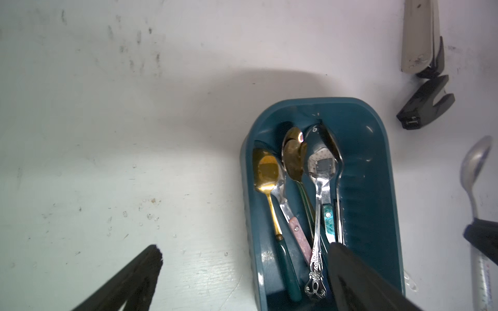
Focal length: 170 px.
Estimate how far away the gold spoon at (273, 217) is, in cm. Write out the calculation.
Physical size ≈ 17.0 cm
Edges: (261, 149), (287, 292)
Apparent size = √((287 − 261)² + (292 − 149)²) = 145 px
Distance = focal length × physical size ÷ apparent size = 170 × 17.0 ÷ 145 = 19.9 cm
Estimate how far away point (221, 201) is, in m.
0.20
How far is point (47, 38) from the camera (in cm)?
16.1
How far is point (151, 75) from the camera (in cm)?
18.5
